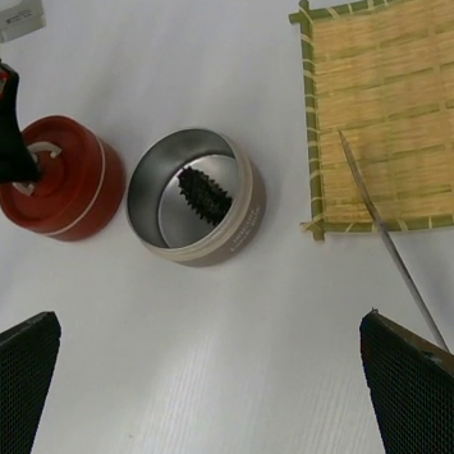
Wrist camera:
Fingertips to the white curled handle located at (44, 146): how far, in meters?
0.384
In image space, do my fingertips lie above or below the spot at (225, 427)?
above
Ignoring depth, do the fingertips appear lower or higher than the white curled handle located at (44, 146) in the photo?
lower
